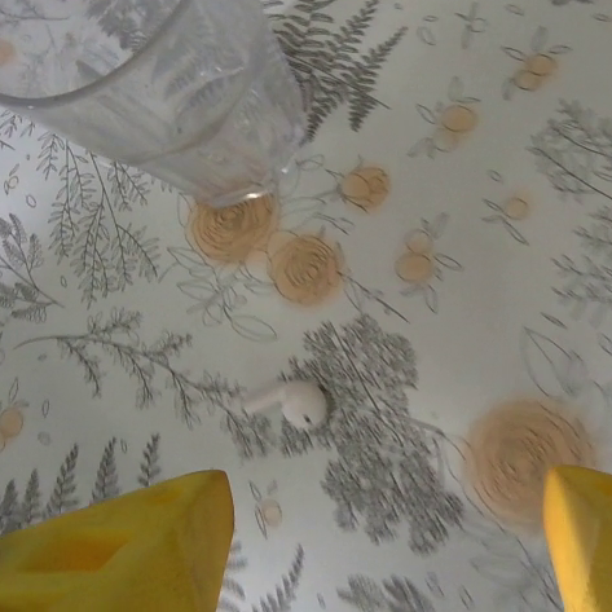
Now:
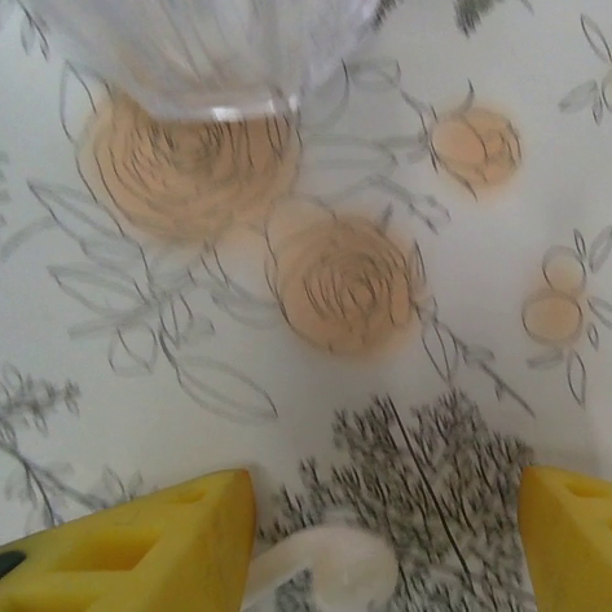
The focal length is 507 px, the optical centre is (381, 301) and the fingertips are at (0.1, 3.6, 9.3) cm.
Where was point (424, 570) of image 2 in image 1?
[354, 409]
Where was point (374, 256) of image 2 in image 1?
[317, 252]
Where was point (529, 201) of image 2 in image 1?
[396, 208]
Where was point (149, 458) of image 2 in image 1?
[222, 364]
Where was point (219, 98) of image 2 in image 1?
[237, 192]
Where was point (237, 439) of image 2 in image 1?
[259, 351]
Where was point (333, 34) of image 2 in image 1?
[281, 150]
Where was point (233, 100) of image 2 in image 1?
[243, 192]
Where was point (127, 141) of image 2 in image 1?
[204, 221]
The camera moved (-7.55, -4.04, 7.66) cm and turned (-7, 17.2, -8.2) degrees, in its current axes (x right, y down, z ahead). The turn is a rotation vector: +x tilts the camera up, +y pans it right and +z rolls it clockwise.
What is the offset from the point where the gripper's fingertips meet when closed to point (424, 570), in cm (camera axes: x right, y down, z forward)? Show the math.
Same point in image 1: (354, 409)
Lens distortion: small
Corrected for the turn = (354, 409) rotated by (7, -17.2, 8.2) degrees = (184, 334)
Disparity in x = 184 - 424 = -240 px
Pixels from centre = 184 - 381 = -197 px
Depth = (focal length × move right - pixels from centre × move ahead) / disparity = (507 × (-7.55) - (-197) × 7.66) / (-240) = (-3827.85 - (-1509.02)) / (-240) = -2318.83 / (-240) = 9.7 cm
Right of the camera = (x - centre x) × depth / focal length = (424 - 381) × 9.7 / 507 = 0.8 cm
Down from the camera = (y - centre y) × depth / focal length = (570 - 301) × 9.7 / 507 = 5.1 cm
From the fingertips = (right, down, depth) - fingertips = (0.8, 5.1, 9.7) - (0.1, 3.6, 9.3) = (0.7, 1.5, 0.4) cm
Would the fingertips close on that exact spot? maybe
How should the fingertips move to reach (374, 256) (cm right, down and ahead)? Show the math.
Same point in image 1: (317, 252)
Lens distortion: small
Corrected for the turn = (317, 252) rotated by (7, -17.2, 8.2) degrees = (162, 160)
Disparity in x = 162 - 374 = -212 px
Pixels from centre = 162 - 381 = -219 px
Depth = (focal length × move right - pixels from centre × move ahead) / disparity = (507 × (-7.55) - (-219) × 7.66) / (-212) = (-3827.85 - (-1677.54)) / (-212) = -2150.31 / (-212) = 10.1 cm
Right of the camera = (x - centre x) × depth / focal length = (374 - 381) × 10.1 / 507 = -0.1 cm
Down from the camera = (y - centre y) × depth / focal length = (256 - 301) × 10.1 / 507 = -0.9 cm
From the fingertips = (right, down, depth) - fingertips = (-0.1, -0.9, 10.1) - (0.1, 3.6, 9.3) = (-0.2, -4.5, 0.8) cm
Would the fingertips close on that exact spot? no
